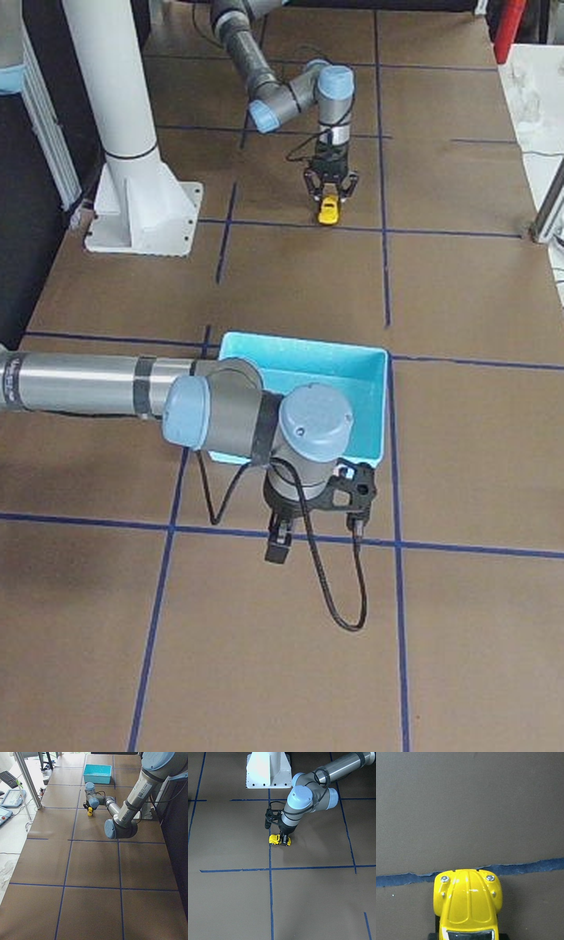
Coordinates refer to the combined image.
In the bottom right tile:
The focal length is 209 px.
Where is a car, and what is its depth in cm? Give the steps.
Pixel: (468, 906)
Opposite edges: (433, 904), (502, 904)
Apparent span = 502 - 433 = 69 px
Real span ≈ 4.6 cm
Distance from the camera = focal length * real span / apparent span = 209 * 4.6 / 69 = 13.9 cm
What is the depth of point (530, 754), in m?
0.190
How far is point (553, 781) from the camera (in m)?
0.185
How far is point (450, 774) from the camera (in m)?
0.190
